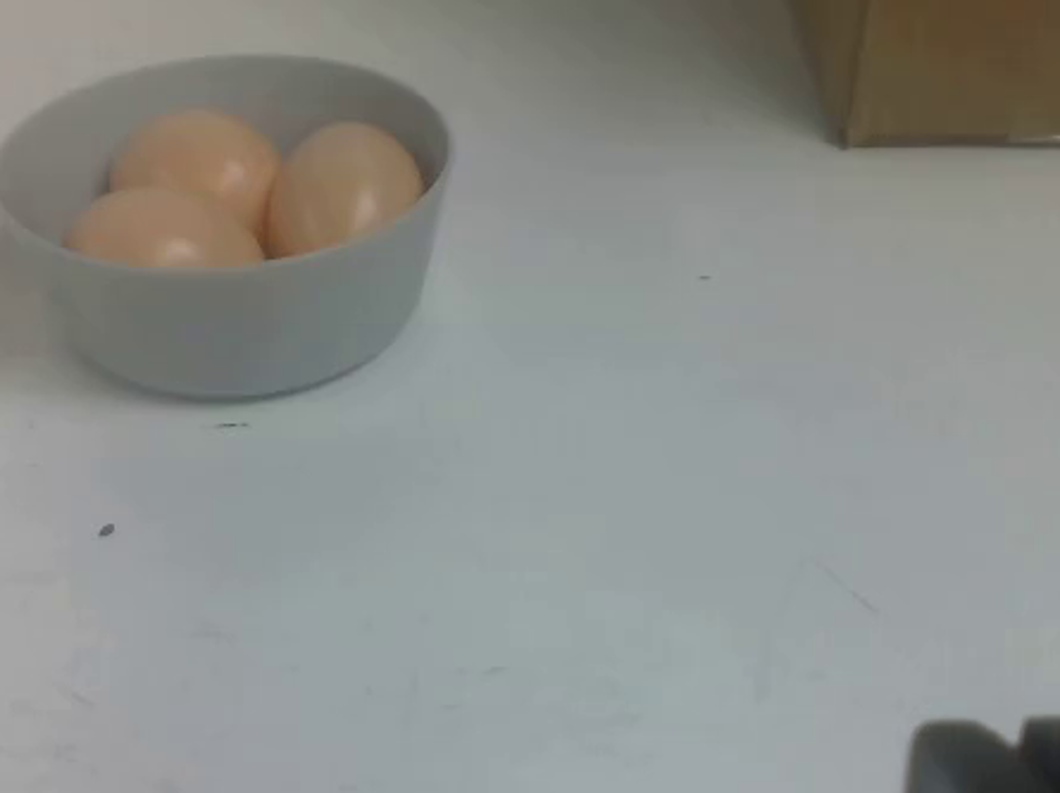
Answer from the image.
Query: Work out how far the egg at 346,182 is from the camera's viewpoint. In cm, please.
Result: 37 cm
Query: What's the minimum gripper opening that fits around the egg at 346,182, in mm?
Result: 40 mm
